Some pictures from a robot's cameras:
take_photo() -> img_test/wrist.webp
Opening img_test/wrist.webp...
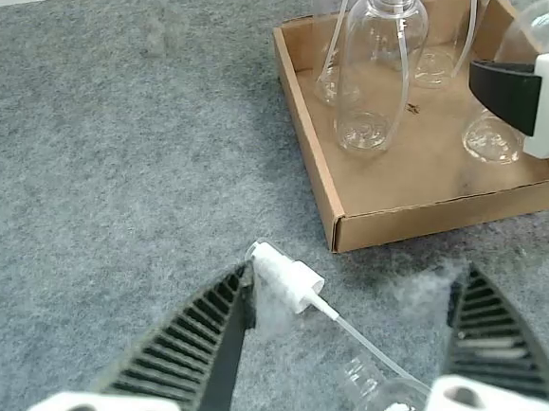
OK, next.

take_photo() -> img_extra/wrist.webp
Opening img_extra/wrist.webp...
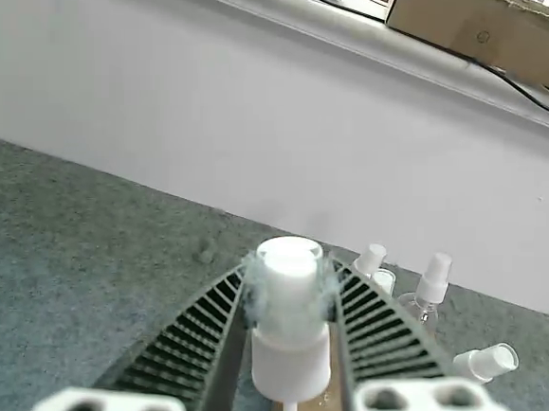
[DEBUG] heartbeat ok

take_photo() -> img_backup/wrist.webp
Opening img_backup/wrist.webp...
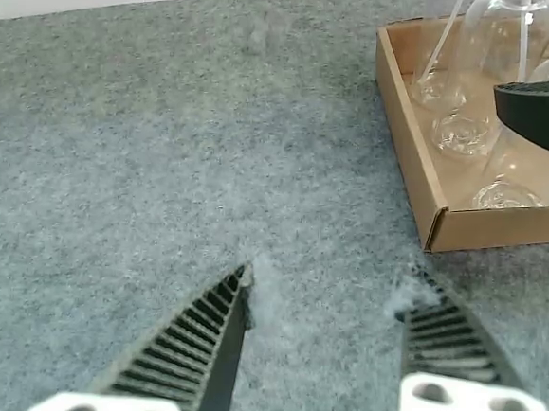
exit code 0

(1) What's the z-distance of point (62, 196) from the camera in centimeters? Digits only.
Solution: 28.2
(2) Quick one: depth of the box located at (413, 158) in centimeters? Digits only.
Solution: 22.8
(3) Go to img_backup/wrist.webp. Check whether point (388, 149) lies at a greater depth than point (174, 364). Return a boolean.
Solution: true
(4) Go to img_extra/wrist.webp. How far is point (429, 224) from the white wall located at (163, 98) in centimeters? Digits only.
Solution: 34.4
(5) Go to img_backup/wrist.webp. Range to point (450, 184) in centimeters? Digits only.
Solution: 25.2
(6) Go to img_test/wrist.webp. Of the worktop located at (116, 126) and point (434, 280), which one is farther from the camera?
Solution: worktop located at (116, 126)
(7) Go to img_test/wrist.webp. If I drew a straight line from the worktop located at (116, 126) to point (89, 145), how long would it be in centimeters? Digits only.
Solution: 2.2
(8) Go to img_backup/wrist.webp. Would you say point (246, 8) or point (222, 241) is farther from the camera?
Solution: point (246, 8)
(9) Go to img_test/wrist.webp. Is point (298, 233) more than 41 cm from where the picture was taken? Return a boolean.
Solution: false
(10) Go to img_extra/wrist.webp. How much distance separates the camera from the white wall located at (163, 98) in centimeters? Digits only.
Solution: 46.6
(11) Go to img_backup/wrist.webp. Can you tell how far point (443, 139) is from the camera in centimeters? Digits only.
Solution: 27.2
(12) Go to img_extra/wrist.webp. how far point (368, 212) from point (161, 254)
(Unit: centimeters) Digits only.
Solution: 24.8
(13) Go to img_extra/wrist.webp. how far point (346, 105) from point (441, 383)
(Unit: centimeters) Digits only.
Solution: 39.8
